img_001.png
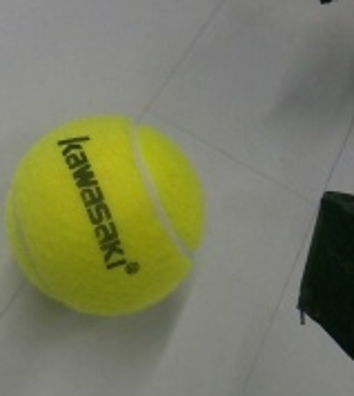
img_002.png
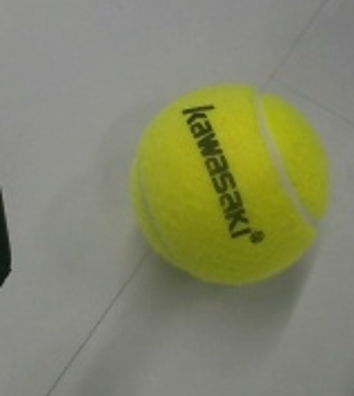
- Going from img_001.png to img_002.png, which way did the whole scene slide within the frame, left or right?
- right
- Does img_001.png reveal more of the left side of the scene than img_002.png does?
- no
